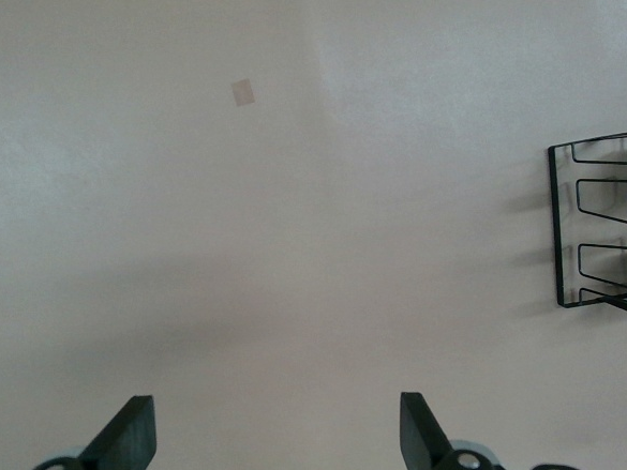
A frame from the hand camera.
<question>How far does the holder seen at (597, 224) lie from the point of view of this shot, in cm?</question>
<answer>Roughly 57.2 cm from the viewpoint.</answer>
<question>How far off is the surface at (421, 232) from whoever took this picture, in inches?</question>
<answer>It's 22.2 in away.</answer>
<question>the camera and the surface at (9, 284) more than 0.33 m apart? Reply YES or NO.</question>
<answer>YES</answer>
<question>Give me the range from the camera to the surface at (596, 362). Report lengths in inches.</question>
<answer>Looks like 23.8 in.</answer>
